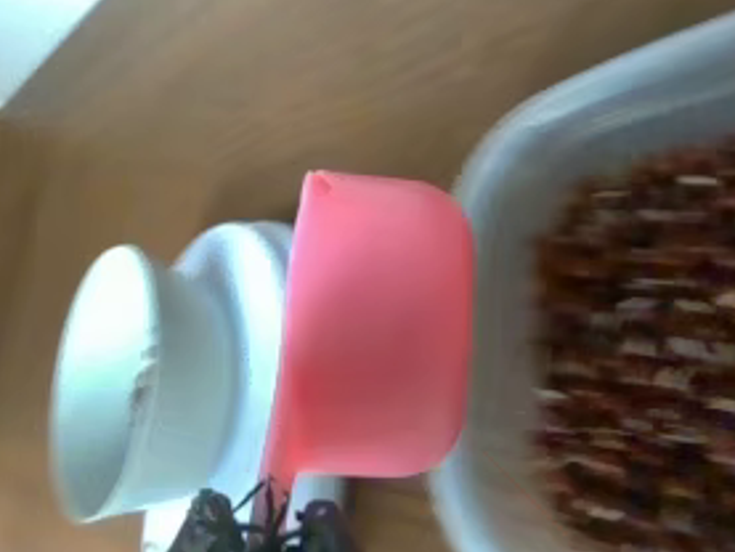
* **viewer distance to the surface at (290, 99):** 45.7 cm
* **dist the surface at (696, 224) to the surface at (412, 57):** 20.5 cm
* **the surface at (412, 57) depth value:** 37.3 cm
